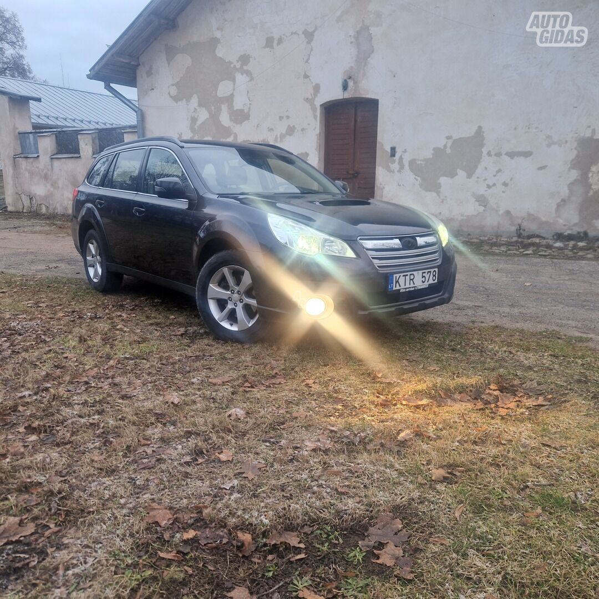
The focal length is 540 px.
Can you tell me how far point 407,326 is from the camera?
5.04 m

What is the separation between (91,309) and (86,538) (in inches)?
154

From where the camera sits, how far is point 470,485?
246 centimetres

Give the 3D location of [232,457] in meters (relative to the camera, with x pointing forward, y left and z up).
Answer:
(2.71, 0.34, -0.79)

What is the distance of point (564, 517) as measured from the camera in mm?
2221

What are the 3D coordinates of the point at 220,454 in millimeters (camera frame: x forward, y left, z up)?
(2742, 398, -781)

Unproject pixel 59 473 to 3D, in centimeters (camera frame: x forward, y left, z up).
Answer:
(255, 113, -82)

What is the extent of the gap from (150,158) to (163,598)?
14.6 feet

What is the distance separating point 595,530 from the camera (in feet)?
7.02

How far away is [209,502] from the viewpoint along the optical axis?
2.35m

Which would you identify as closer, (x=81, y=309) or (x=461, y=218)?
(x=81, y=309)

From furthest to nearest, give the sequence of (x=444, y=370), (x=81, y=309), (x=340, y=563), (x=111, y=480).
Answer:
(x=81, y=309) → (x=444, y=370) → (x=111, y=480) → (x=340, y=563)

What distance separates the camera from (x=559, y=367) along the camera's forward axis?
392cm

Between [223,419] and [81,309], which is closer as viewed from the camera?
[223,419]

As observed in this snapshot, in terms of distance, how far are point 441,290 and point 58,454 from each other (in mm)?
3099

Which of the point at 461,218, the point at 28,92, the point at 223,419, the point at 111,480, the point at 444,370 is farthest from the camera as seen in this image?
the point at 28,92

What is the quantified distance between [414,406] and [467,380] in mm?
600

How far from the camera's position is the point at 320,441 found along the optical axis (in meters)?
2.87

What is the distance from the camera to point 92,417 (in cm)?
314

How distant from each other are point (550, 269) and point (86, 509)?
767 cm

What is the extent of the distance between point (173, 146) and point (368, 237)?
89.6 inches

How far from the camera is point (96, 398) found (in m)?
3.40

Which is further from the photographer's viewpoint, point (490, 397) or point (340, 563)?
point (490, 397)
